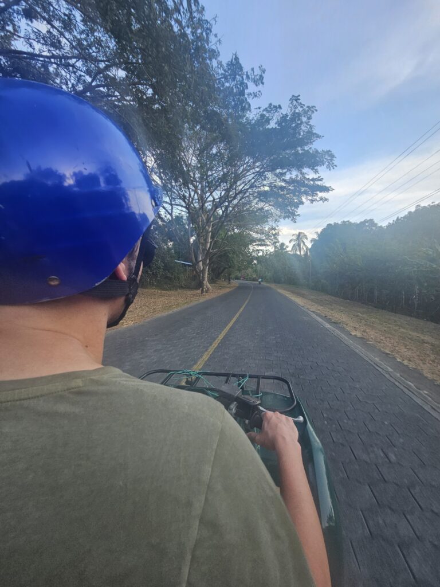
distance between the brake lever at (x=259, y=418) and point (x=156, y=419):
34.0cm.
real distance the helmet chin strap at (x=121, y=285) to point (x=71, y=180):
17.0cm.
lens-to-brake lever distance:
67.1cm.
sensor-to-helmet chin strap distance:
52.3cm.
